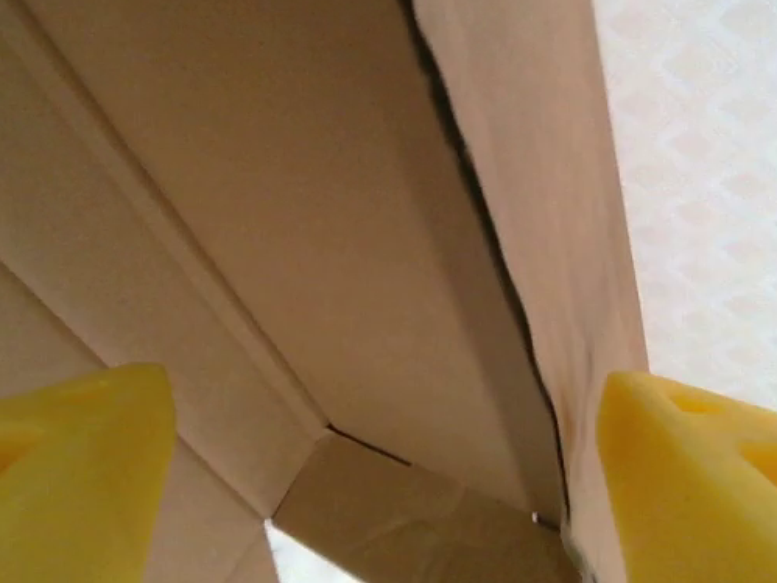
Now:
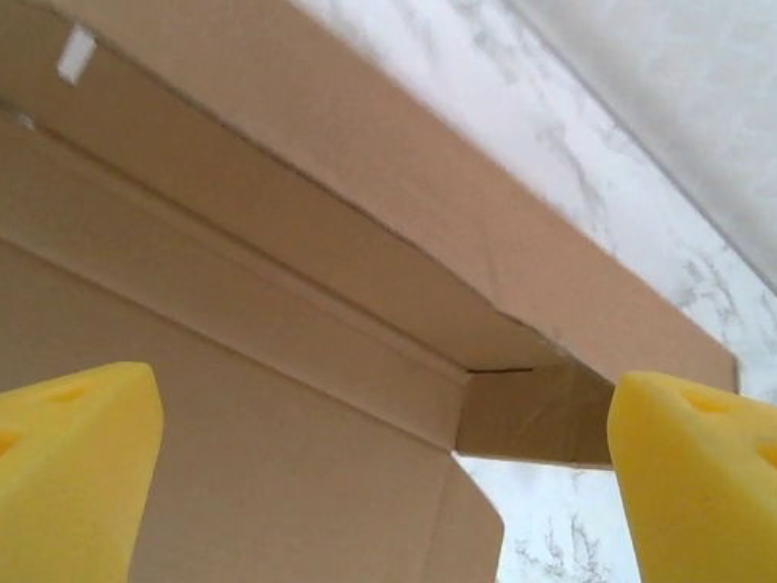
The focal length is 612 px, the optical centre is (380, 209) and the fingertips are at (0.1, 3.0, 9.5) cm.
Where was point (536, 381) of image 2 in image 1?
[410, 482]
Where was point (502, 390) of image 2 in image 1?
[361, 472]
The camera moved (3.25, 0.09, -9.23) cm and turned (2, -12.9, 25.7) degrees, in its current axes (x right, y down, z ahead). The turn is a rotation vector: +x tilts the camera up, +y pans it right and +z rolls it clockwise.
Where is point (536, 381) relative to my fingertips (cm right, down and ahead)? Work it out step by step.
Same point in image 1: (410, 482)
Lens distortion: small
Without the rotation = (410, 482) rotated by (-2, 12.9, -25.7) degrees = (681, 450)
Parallax in x = 681 - 536 = 145 px
Pixels from centre = 681 - 380 = 301 px
Depth = (focal length × move right - pixels from centre × move ahead) / parallax = (612 × 3.25 - 301 × (-9.23)) / 145 = (1989 - (-2778.23)) / 145 = 4767.23 / 145 = 32.9 cm
Right of the camera = (x - centre x) × depth / focal length = (536 - 380) × 32.9 / 612 = 8.4 cm
Down from the camera = (y - centre y) × depth / focal length = (381 - 209) × 32.9 / 612 = 9.2 cm
From the fingertips = (right, down, depth) - fingertips = (8.4, 9.2, 32.9) - (0.1, 3.0, 9.5) = (8.3, 6.2, 23.4) cm
If I closed now, would that point be between the fingertips? no
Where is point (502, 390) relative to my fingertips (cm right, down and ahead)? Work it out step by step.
Same point in image 1: (361, 472)
Lens distortion: small
Without the rotation = (361, 472) rotated by (-2, 12.9, -25.7) degrees = (626, 458)
Parallax in x = 626 - 502 = 124 px
Pixels from centre = 626 - 380 = 246 px
Depth = (focal length × move right - pixels from centre × move ahead) / parallax = (612 × 3.25 - 246 × (-9.23)) / 124 = (1989 - (-2270.58)) / 124 = 4259.58 / 124 = 34.4 cm
Right of the camera = (x - centre x) × depth / focal length = (502 - 380) × 34.4 / 612 = 6.9 cm
Down from the camera = (y - centre y) × depth / focal length = (390 - 209) × 34.4 / 612 = 10.2 cm
From the fingertips = (right, down, depth) - fingertips = (6.9, 10.2, 34.4) - (0.1, 3.0, 9.5) = (6.8, 7.2, 24.9) cm
If I closed now, would that point be between the fingertips? no
